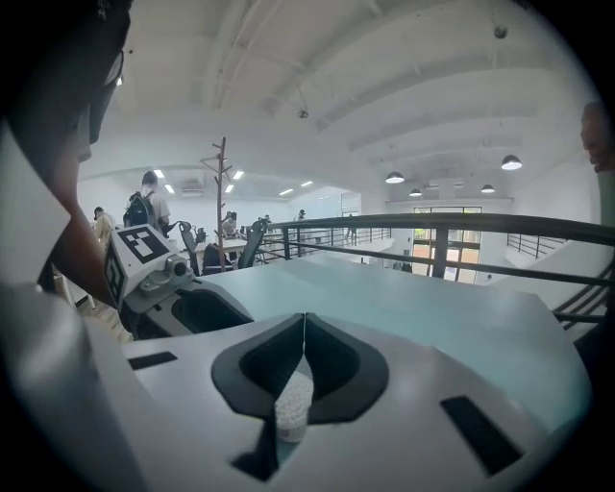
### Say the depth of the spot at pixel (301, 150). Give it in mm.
It's about 3816 millimetres away.

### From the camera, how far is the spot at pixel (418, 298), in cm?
I'd say 37.3 centimetres.

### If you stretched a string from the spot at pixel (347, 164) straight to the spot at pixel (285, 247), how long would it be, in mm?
I get 4503 millimetres.

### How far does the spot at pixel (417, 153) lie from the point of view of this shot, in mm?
Looks like 3628 millimetres.

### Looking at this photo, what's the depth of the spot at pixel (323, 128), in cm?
The camera is 353.1 centimetres from the spot at pixel (323, 128).

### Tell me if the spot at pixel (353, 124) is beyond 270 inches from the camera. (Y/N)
N.

